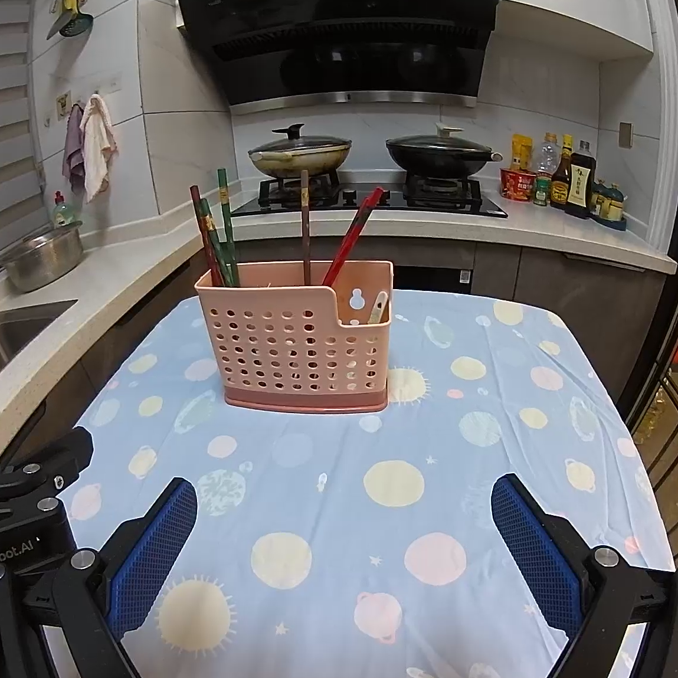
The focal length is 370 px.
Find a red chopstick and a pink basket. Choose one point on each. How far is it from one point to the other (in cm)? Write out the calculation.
Red chopstick: at (373, 197), depth ≈ 29.3 cm
Pink basket: at (284, 349), depth ≈ 34.5 cm
Difference across the image ≈ 15.4 cm
Depth difference = 34.5 − 29.3 = 5.2 cm
Distance = √(difference across the image² + depth difference²) = √(15.4² + 5.2²) = 16.3 cm
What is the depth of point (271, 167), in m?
0.91
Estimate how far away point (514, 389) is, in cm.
40.5
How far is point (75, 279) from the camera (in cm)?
66.3
